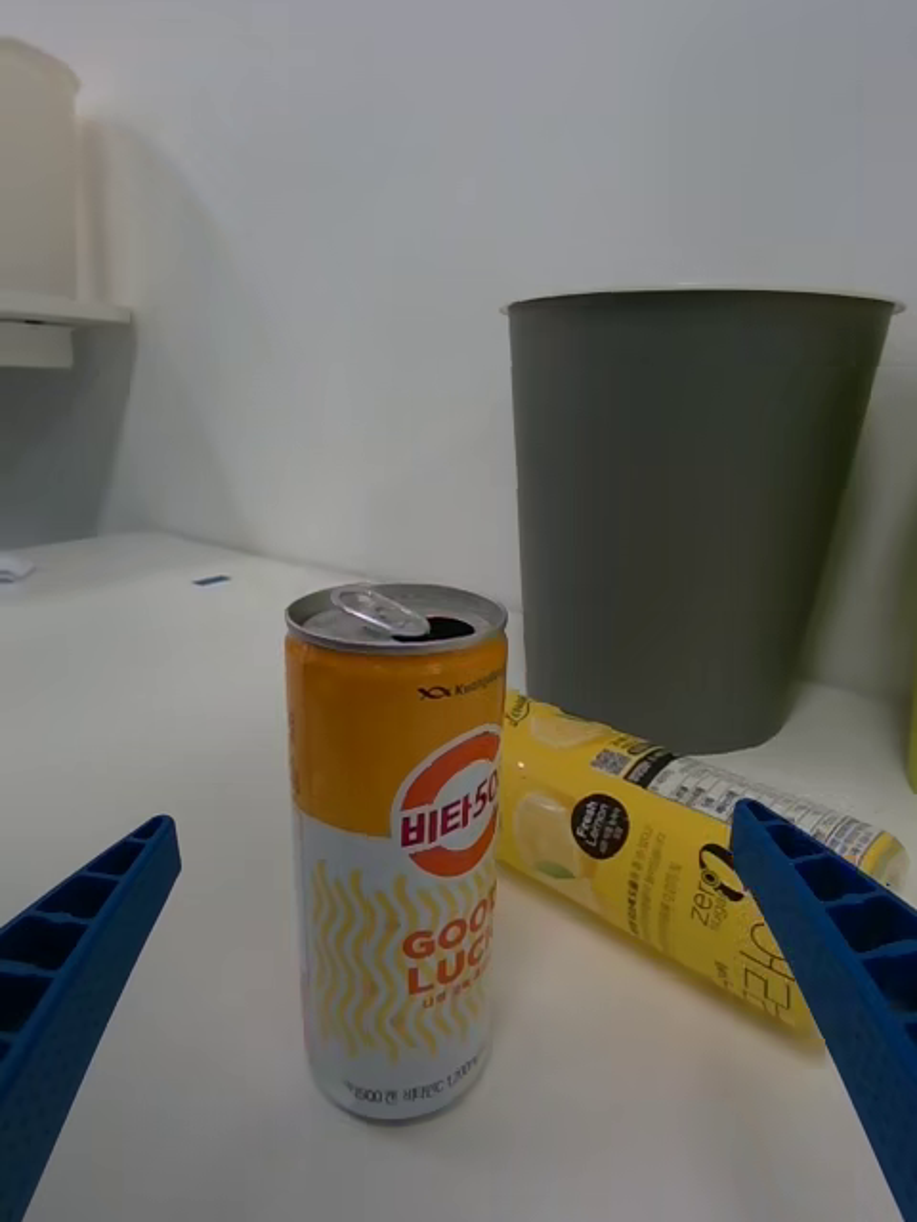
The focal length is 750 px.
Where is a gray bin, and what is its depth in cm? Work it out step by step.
Pixel: (679, 499)
Edge pixels: (701, 291), (701, 751)
Apparent span = 751 - 291 = 460 px
True span ≈ 22.8 cm
Distance = focal length * true span / apparent span = 750 * 22.8 / 460 = 37.2 cm
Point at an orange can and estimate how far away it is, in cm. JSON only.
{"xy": [392, 722], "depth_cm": 15.5}
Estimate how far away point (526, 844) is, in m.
0.270
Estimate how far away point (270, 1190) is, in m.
0.178
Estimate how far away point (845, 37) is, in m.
0.412
